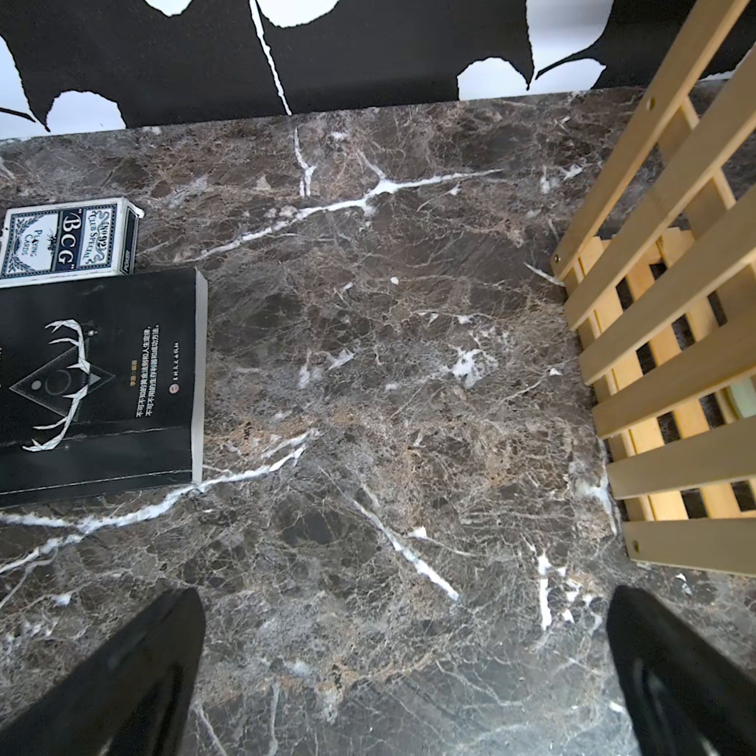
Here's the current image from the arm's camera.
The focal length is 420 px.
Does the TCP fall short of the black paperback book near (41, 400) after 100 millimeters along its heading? yes
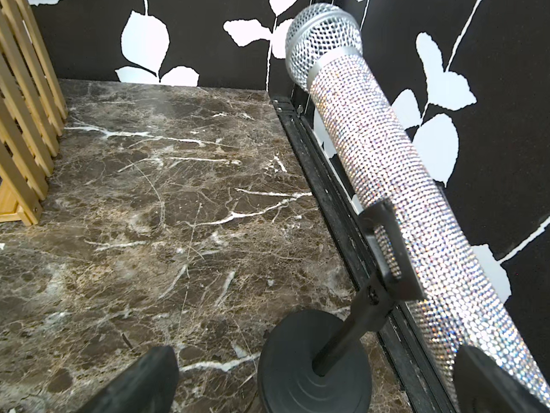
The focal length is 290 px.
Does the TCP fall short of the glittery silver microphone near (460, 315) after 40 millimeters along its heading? no
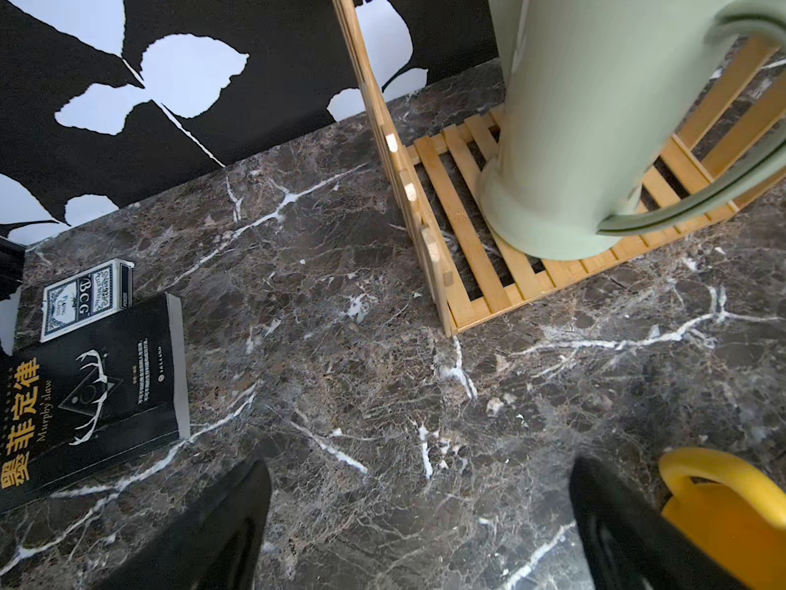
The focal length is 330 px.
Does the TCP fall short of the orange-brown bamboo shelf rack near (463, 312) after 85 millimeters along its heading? yes
